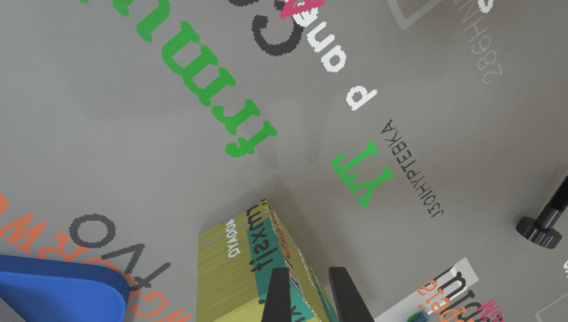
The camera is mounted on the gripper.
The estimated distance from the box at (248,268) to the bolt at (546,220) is 20 cm.
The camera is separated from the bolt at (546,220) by 21 cm.
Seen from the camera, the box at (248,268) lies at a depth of 14 cm.
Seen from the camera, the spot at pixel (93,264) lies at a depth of 17 cm.
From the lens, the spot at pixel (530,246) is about 25 cm away.
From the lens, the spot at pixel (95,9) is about 12 cm away.
